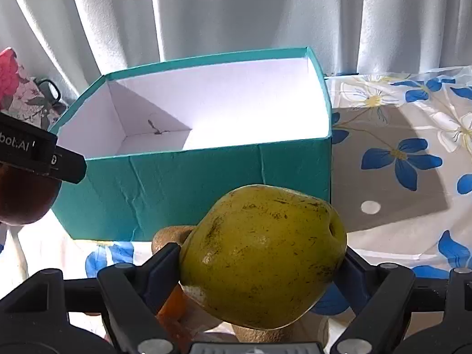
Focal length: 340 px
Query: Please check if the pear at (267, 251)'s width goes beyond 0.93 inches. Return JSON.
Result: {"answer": true}
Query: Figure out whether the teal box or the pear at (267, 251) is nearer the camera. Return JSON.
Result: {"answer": "pear"}
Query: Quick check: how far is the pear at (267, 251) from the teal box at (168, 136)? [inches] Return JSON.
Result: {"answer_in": 15.7}
